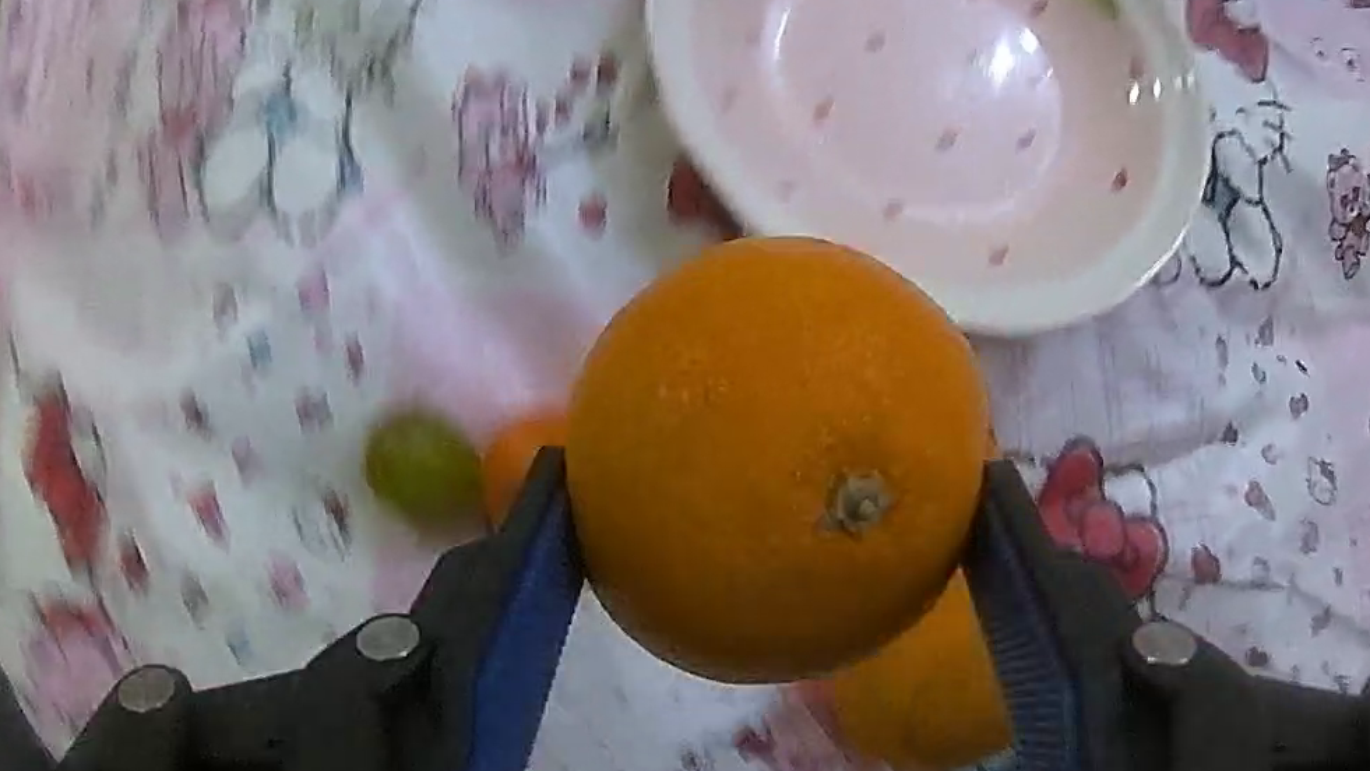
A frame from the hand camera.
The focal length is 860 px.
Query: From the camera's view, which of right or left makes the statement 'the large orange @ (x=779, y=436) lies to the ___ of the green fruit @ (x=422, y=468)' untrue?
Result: left
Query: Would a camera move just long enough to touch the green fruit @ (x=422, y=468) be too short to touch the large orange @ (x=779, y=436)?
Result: no
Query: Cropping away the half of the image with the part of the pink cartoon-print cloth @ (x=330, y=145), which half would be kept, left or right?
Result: right
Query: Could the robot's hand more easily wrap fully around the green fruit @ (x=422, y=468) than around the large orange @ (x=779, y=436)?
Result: yes
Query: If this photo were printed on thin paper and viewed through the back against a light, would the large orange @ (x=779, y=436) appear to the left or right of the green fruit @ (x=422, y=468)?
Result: left
